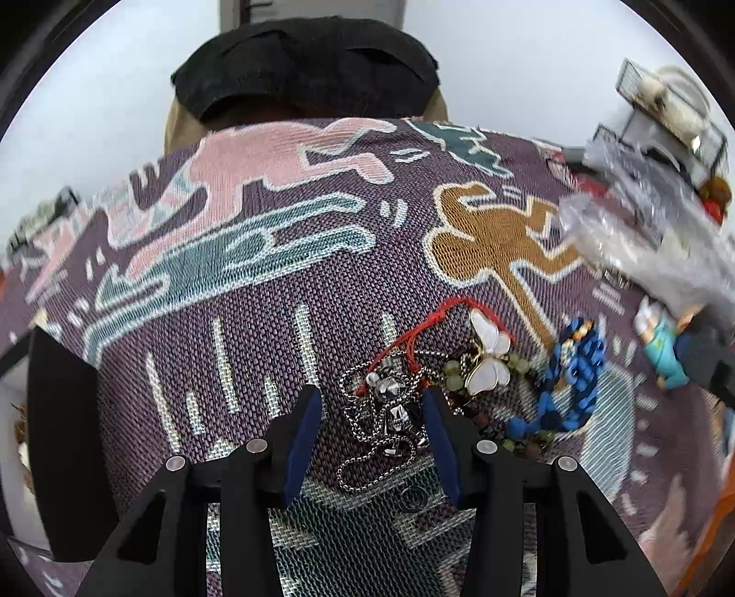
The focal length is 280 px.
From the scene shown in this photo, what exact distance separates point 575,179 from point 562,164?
3.4cm

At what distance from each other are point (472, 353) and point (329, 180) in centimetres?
17.8

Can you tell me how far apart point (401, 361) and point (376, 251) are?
7.3 centimetres

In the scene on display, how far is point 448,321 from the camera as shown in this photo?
0.503ft

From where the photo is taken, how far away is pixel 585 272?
0.190 meters

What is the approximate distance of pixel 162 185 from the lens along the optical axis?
0.195 meters

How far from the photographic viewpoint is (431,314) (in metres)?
0.150

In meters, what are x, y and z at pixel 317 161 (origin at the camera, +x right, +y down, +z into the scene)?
(-0.048, -0.146, 0.230)

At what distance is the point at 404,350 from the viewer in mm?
140

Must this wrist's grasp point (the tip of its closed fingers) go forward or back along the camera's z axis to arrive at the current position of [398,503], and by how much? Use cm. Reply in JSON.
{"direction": "back", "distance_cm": 2.6}

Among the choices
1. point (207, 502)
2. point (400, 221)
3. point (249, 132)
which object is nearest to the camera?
point (207, 502)

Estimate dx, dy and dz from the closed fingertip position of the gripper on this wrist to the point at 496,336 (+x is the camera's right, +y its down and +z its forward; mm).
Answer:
(64, -26, 1)

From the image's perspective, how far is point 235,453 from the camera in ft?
0.233

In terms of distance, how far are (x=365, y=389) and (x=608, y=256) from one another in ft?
0.691

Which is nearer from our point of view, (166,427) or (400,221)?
(166,427)

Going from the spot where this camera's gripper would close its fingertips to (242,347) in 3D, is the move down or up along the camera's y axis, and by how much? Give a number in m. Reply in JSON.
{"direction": "up", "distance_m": 0.020}

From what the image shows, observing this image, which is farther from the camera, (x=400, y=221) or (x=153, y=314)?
(x=400, y=221)

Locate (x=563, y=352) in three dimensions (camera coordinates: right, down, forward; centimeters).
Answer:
(10.5, 1.8, 12.7)

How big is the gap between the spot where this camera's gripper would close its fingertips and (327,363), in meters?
0.025

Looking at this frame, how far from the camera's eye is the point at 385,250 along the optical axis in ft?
0.573

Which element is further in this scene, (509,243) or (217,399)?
(509,243)

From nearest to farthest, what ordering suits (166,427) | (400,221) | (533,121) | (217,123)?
(166,427) → (400,221) → (217,123) → (533,121)

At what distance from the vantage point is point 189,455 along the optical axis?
0.341 ft

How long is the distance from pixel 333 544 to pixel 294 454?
0.192ft

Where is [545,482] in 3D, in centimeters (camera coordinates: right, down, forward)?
(5.3, 4.9, 6.2)

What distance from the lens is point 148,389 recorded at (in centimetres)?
11.7

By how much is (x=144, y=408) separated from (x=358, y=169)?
0.242 m
